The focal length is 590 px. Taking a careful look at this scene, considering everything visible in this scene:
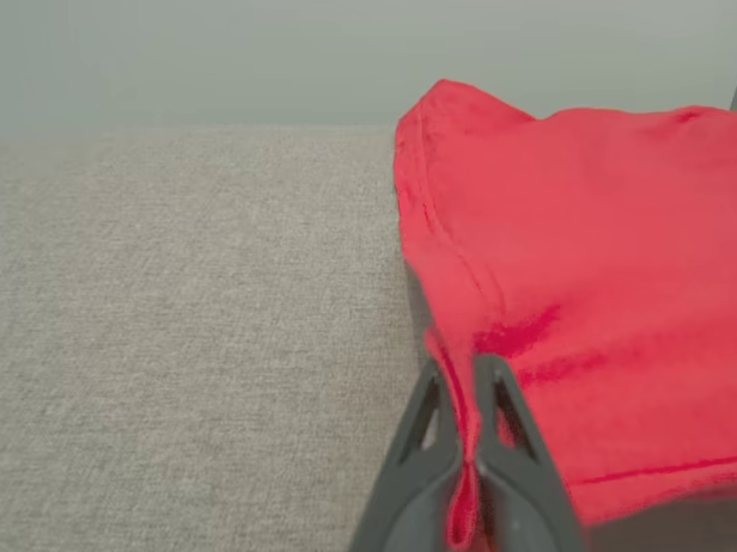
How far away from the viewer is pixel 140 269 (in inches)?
9.98

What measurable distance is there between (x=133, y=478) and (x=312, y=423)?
1.96 inches

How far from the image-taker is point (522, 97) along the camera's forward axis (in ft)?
1.92

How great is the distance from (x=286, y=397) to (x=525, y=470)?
125 mm

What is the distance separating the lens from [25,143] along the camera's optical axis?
380mm

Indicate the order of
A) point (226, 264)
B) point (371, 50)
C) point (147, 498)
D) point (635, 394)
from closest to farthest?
point (635, 394) → point (147, 498) → point (226, 264) → point (371, 50)

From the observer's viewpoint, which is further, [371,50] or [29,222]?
[371,50]

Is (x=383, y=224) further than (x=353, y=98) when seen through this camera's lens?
No

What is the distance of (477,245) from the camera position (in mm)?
200

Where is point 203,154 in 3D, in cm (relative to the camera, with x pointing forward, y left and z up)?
(33.9, 8.6, 6.4)

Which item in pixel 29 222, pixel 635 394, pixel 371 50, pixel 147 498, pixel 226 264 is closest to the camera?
pixel 635 394

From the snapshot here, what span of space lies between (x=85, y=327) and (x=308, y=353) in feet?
0.28

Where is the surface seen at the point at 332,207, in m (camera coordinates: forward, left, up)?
(0.278, 0.016, 0.031)

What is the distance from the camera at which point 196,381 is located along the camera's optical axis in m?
0.20

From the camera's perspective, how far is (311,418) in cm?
18.2

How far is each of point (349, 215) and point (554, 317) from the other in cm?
12.1

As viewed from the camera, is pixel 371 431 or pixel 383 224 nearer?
pixel 371 431

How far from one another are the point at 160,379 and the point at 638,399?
0.15 m

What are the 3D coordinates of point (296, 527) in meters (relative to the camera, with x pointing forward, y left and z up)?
(0.156, 0.018, -0.065)

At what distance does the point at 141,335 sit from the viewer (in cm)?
22.2

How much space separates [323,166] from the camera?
1.023 feet

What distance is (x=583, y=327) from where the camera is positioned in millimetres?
169

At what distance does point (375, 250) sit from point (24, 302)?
0.13 m
